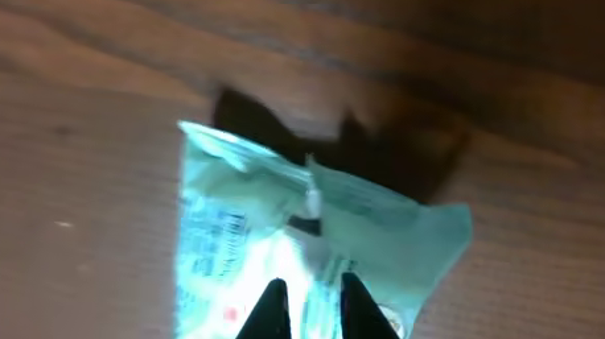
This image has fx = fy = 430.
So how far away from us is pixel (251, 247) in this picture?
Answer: About 11.8 cm
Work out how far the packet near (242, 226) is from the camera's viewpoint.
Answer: About 11.8 cm
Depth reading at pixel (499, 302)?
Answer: About 13.3 cm
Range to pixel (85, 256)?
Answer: About 16.1 cm
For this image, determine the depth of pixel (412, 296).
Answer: About 11.2 cm
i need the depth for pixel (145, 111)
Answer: About 14.1 cm
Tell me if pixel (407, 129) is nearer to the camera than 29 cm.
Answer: Yes
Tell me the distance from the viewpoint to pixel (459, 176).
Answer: About 12.5 cm
